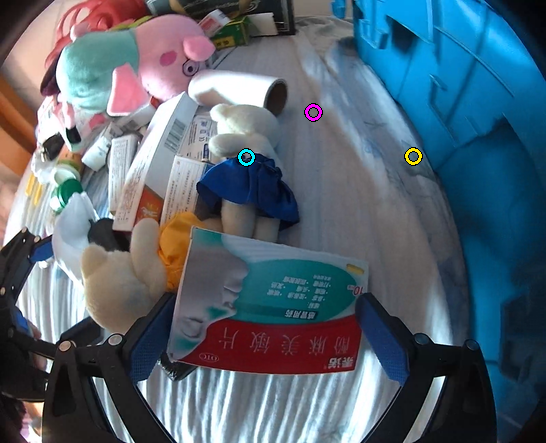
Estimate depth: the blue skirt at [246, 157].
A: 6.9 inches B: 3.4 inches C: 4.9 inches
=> C
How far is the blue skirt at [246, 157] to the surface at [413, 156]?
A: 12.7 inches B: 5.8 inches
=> B
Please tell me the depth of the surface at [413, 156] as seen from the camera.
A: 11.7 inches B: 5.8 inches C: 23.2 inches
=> B
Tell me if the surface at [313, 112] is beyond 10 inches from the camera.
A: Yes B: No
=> B
